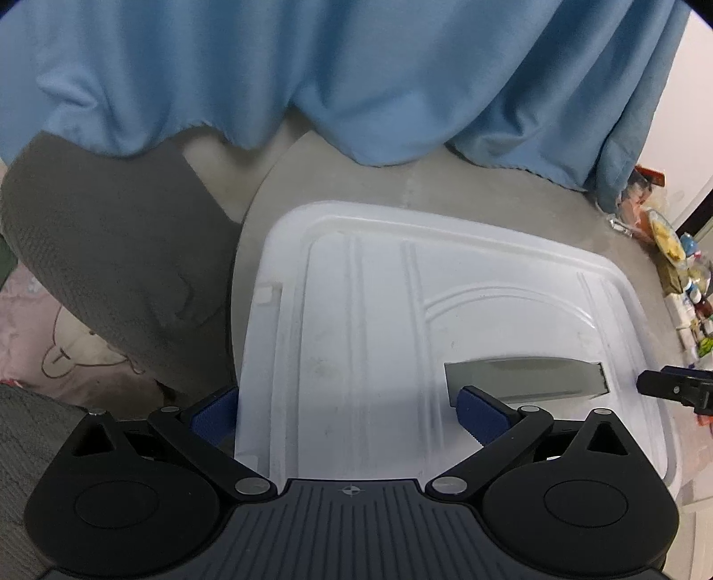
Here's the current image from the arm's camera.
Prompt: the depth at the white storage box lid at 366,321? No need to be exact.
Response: 0.17 metres

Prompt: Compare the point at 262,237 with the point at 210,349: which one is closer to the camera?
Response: the point at 262,237

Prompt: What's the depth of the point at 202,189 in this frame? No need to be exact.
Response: 0.69 metres

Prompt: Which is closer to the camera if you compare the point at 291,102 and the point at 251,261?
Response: the point at 251,261

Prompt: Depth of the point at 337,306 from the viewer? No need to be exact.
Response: 0.17 metres

